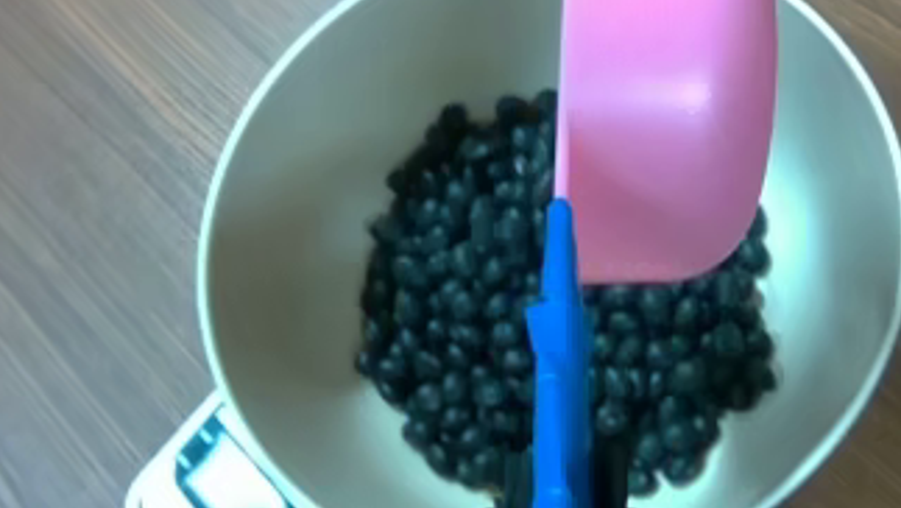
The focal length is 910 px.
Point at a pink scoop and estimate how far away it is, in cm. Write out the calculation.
Position in the image: (668, 46)
Edges: (562, 74), (774, 83)
Size in pixels = √((774 - 562)² + (83 - 74)²) = 212 px
True size ≈ 3.4 cm
Distance = focal length · true size / size in pixels = 910 · 3.4 / 212 = 14.6 cm
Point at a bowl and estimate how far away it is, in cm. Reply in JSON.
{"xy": [436, 37], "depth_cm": 26.2}
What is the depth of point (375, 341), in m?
0.261
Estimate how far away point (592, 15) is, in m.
0.140
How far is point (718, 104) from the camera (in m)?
0.139
